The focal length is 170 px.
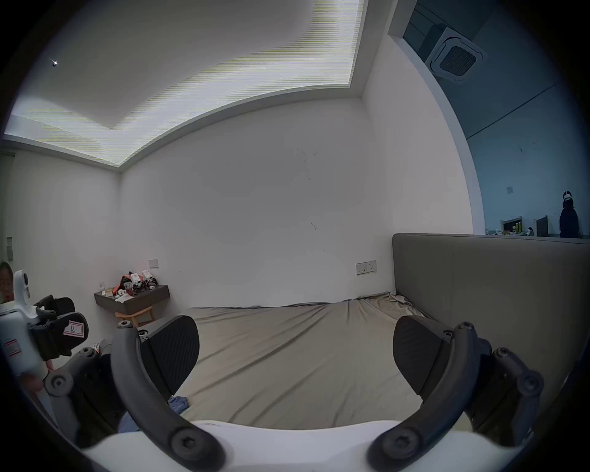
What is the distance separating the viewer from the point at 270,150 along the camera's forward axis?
4.588 ft

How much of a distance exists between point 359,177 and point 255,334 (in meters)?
1.409

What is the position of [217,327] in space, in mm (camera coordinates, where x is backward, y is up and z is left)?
(-1093, -668, 569)

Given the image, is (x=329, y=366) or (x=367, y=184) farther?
(x=367, y=184)

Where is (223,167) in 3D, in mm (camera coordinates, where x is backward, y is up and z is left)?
(-1441, 631, 654)

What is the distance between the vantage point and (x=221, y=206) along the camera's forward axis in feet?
4.760

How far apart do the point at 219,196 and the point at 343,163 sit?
110.7 centimetres

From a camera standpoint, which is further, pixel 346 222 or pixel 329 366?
pixel 346 222

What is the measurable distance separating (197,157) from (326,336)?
187.9cm

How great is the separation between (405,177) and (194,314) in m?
2.039

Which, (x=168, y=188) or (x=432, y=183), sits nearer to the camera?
(x=432, y=183)

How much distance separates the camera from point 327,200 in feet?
4.480

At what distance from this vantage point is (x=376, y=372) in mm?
526

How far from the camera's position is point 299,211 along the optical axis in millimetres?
1390

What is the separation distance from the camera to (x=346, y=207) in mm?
1353

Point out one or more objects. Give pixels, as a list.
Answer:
- person (568, 220)

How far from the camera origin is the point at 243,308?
1.441 m

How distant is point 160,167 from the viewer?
1509 mm
